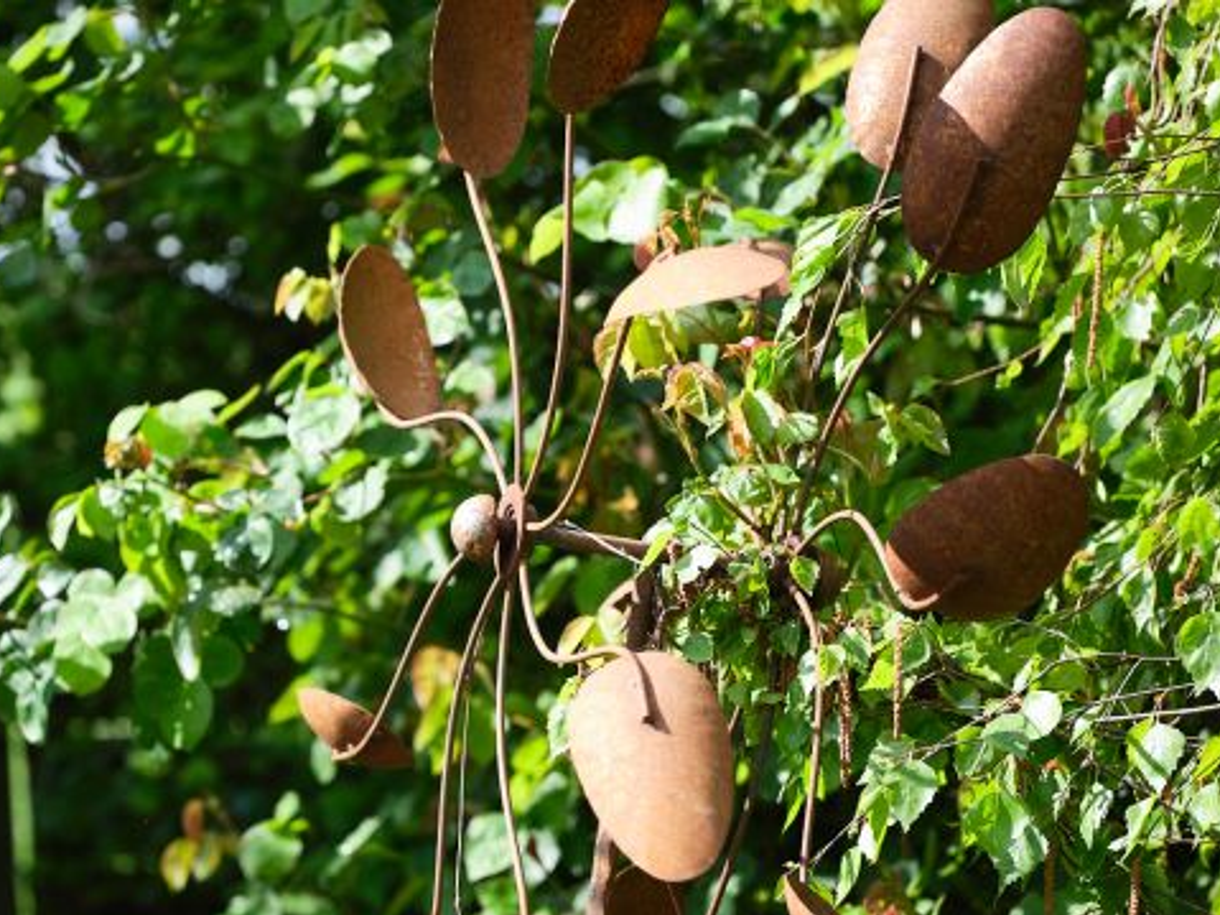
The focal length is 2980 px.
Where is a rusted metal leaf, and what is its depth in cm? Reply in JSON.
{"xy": [655, 763], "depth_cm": 133.0}
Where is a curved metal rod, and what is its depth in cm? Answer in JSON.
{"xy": [444, 799], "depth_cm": 149.6}
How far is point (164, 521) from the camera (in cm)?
196.7
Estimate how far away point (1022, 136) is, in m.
1.367
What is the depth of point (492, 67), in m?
1.510
